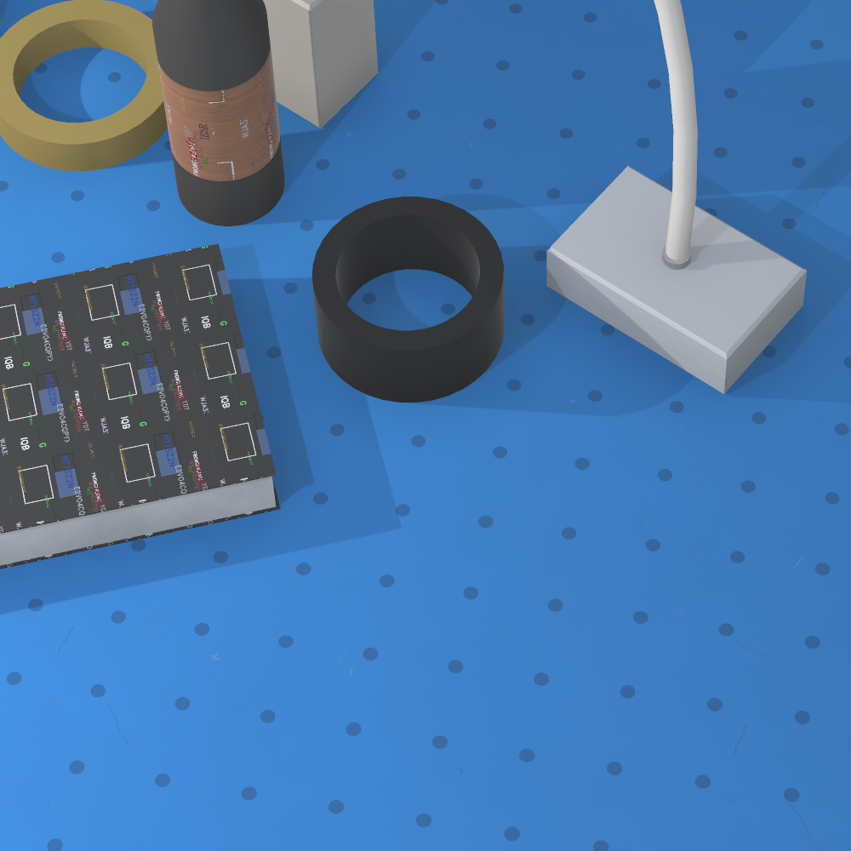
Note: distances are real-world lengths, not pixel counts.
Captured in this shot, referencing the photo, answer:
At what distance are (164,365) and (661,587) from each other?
0.284m

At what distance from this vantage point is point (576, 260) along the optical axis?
169.2 centimetres

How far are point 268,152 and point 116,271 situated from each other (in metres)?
0.106

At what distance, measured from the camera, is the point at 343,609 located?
1.617 metres

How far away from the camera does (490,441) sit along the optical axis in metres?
1.672

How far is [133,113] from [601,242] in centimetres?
27.8

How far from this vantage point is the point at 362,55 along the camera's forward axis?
178.6 centimetres

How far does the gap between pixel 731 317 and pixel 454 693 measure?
253 millimetres

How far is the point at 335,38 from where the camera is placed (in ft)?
5.742

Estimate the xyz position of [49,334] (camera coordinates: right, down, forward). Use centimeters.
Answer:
(-19.8, -4.8, 167.9)

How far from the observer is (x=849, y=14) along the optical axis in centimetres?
183.0

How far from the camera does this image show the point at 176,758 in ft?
5.159

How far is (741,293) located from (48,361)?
1.199 ft

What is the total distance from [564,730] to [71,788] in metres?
0.244

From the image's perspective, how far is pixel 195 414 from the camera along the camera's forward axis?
1647 millimetres

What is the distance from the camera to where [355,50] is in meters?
1.776

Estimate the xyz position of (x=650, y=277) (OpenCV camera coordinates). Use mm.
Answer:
(119, -78, 1685)

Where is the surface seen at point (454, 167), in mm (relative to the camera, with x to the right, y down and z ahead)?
(16, -144, 1776)
